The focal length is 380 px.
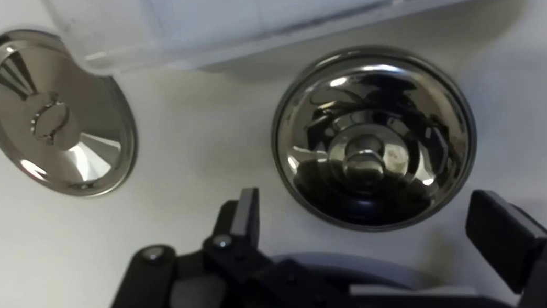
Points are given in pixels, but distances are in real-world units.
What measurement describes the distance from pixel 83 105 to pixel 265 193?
11.4 cm

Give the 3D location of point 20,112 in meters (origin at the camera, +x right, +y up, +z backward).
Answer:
(-0.150, 0.024, -0.236)

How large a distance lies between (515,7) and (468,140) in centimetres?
5.6

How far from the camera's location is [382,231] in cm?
20.3

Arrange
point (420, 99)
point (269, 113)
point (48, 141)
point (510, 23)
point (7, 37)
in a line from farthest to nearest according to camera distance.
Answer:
1. point (48, 141)
2. point (7, 37)
3. point (269, 113)
4. point (420, 99)
5. point (510, 23)

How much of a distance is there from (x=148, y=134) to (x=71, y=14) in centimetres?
11.9

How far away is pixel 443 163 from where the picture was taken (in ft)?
0.58

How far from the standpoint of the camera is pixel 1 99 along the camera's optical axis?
0.24 metres

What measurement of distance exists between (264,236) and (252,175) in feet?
0.14

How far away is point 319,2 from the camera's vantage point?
0.09 metres

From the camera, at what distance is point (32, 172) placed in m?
0.25

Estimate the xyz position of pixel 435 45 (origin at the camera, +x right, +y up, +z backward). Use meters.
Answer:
(0.068, 0.045, -0.159)

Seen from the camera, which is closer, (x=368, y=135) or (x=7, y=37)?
(x=368, y=135)

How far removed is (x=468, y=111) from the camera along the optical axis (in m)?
0.17

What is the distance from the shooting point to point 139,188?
24.0 cm

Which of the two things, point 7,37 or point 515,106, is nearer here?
point 515,106

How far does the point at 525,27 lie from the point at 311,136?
0.327 feet

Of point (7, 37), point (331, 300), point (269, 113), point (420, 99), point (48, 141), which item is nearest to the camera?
point (331, 300)

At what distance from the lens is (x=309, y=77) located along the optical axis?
0.18m

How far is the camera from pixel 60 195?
10.27 inches

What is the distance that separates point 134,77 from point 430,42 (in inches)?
5.81

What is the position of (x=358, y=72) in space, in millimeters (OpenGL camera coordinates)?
(38, 37, -171)

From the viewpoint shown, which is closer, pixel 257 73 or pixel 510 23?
pixel 510 23
